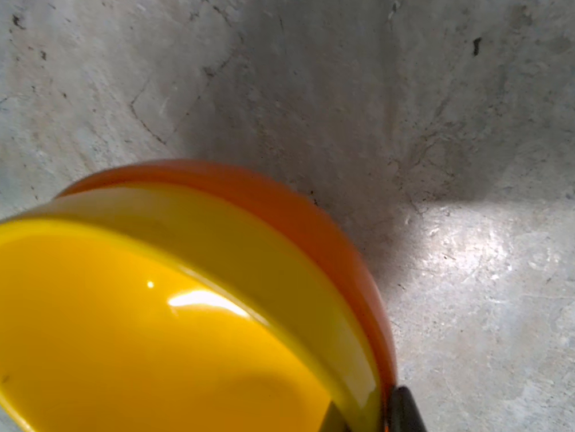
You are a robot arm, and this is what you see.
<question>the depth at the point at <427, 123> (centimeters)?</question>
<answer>Around 11.8 cm.</answer>
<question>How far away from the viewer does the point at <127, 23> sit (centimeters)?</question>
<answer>Around 14.9 cm.</answer>
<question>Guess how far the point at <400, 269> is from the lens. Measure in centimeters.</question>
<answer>Around 14.3 cm.</answer>
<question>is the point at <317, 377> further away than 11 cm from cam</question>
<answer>Nope.</answer>
